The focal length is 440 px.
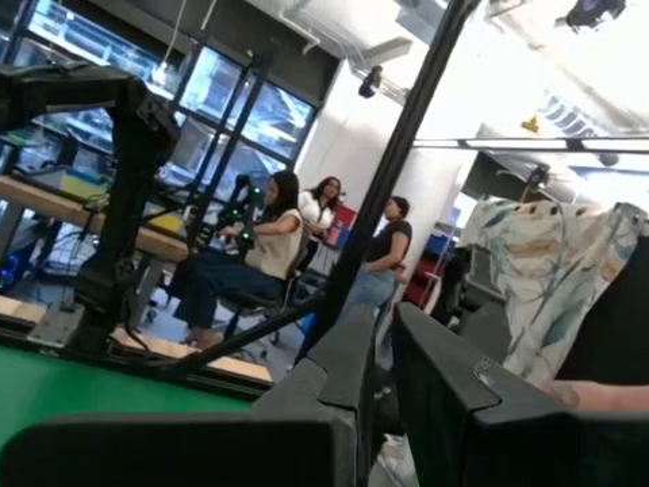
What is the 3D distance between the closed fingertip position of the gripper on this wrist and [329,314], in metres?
0.721

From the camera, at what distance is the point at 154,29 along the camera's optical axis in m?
3.917

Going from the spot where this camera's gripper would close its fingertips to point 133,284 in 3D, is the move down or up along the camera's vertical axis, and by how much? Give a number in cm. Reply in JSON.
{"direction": "down", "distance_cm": 4.8}

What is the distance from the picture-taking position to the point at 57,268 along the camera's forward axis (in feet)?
8.238

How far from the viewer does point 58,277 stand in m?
2.502

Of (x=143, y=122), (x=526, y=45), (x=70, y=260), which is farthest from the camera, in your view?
(x=526, y=45)

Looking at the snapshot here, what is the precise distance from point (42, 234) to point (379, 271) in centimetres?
222.4

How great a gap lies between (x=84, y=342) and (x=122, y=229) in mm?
187

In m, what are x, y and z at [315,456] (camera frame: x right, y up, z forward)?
(-0.001, -0.018, 0.036)

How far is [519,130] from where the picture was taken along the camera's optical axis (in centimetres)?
367.9

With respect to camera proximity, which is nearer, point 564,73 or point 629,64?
point 629,64

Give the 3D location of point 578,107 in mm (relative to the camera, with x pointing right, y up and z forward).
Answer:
(1965, 1053, 3297)

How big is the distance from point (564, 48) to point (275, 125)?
2.583 meters

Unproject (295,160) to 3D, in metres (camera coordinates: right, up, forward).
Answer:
(-0.288, 0.838, 4.445)

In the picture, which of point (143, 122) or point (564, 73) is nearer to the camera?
point (143, 122)

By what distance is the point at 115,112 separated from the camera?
2.026 feet

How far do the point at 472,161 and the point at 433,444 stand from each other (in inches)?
203.09

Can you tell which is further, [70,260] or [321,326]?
[70,260]

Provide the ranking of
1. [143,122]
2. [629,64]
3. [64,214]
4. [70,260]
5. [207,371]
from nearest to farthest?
[143,122] < [207,371] < [64,214] < [70,260] < [629,64]

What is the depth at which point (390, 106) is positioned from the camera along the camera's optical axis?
4539mm

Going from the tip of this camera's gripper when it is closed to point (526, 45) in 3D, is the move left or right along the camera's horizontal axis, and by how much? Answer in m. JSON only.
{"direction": "right", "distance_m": 1.468}

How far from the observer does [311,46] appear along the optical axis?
439.7 centimetres

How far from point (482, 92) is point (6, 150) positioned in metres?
3.578

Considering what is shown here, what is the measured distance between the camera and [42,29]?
3683 millimetres

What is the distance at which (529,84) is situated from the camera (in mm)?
3356

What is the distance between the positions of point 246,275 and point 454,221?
3089 millimetres

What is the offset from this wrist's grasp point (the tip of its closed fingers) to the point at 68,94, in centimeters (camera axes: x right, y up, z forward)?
(-29.9, 18.6, 38.6)
